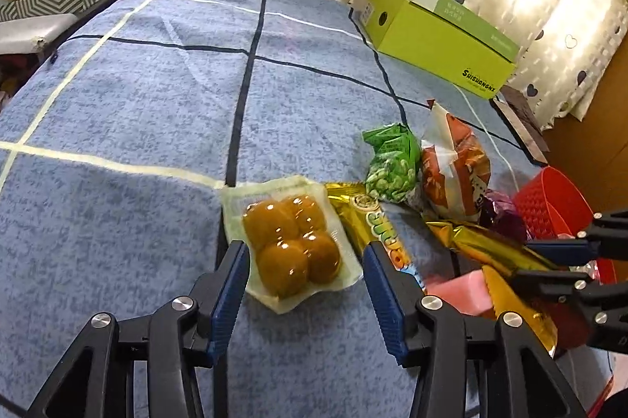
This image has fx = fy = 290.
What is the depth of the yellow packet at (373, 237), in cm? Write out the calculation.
Real span: about 2.6 cm
Edges: (354, 248), (393, 226)
Apparent span = sqrt((393 - 354)^2 + (248 - 226)^2) = 45 px
Depth = focal length * real span / apparent span = 290 * 2.6 / 45 = 16.8 cm
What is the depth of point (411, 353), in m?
0.063
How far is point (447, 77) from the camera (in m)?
0.422
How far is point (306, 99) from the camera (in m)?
0.246
